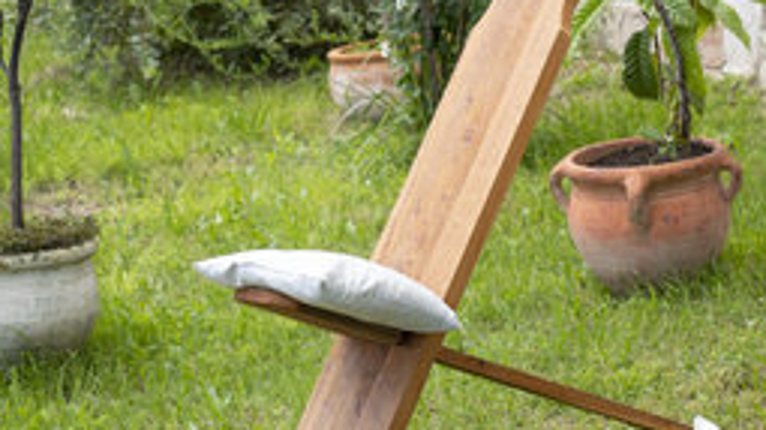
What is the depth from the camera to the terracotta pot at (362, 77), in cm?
688.1
